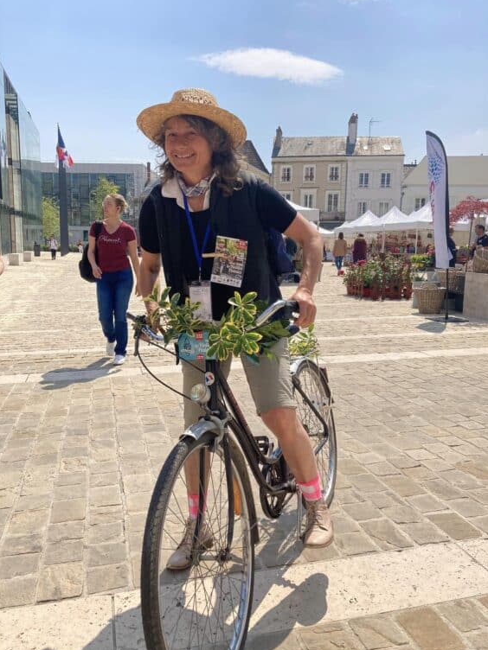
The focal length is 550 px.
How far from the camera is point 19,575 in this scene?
8.33 ft

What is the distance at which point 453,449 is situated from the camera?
160 inches

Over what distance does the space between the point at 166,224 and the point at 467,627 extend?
6.65ft

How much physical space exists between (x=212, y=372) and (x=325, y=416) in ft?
4.22

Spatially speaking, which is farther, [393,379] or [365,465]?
[393,379]

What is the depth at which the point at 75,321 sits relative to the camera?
33.7 feet

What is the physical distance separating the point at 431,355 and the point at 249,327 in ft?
18.8

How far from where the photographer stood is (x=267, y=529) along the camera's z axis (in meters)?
2.93

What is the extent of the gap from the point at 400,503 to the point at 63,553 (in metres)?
1.86

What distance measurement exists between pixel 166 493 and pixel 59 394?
4.03m

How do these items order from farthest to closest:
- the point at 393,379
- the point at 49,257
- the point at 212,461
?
1. the point at 49,257
2. the point at 393,379
3. the point at 212,461

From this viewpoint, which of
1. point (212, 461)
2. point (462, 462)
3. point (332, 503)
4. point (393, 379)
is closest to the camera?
point (212, 461)

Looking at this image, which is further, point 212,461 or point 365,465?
point 365,465

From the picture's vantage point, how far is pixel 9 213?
39570 millimetres

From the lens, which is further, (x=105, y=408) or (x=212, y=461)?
(x=105, y=408)

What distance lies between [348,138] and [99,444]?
64.3m

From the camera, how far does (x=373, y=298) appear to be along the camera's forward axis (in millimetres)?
14097

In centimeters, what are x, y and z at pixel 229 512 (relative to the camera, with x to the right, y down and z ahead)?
(-6, 75, 220)

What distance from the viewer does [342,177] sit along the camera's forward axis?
6151 cm

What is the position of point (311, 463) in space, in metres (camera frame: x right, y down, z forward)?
(0.31, 0.63, 2.51)

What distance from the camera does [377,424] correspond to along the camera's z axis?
15.1ft

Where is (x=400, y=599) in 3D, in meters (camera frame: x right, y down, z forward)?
(0.67, 1.17, 2.36)

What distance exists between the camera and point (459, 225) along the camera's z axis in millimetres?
25460
